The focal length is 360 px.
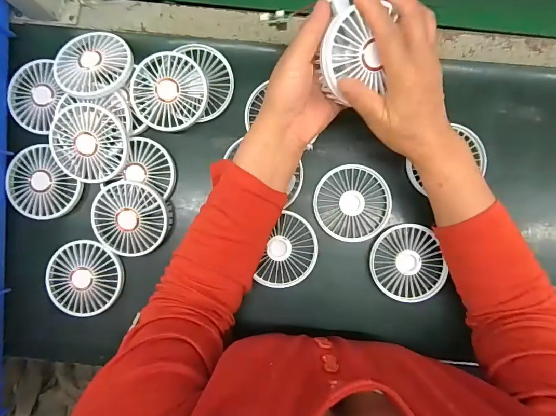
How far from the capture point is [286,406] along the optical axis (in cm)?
24.6

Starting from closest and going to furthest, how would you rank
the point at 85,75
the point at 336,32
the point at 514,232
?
the point at 336,32
the point at 514,232
the point at 85,75

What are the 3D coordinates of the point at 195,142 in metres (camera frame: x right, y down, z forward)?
(-0.101, -0.079, 0.443)

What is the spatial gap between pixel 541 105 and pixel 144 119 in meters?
0.461

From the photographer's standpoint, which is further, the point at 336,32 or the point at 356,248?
the point at 356,248

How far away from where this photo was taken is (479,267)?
1.205ft

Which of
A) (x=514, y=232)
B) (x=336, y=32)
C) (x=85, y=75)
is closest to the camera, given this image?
(x=336, y=32)

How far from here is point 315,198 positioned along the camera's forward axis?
42.9cm

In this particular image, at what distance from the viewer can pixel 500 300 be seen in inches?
14.07

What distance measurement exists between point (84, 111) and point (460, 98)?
43.4 cm

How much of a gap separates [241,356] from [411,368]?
0.145 metres

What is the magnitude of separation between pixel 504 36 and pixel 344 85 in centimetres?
25.3

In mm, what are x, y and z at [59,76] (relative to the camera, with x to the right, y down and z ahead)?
(-250, -151, 417)

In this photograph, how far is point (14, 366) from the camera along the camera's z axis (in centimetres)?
90.5

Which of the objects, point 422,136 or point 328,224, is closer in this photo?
point 422,136

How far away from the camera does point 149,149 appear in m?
0.434

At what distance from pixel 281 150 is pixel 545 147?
32.2 centimetres

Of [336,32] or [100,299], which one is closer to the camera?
[336,32]

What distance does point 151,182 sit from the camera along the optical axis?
1.418ft

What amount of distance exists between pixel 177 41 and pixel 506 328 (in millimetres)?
474

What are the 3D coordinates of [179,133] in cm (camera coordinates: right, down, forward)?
(-11.8, -8.9, 43.6)

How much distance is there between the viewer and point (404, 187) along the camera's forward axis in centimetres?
43.3

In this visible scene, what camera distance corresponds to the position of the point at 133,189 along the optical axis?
0.431 m
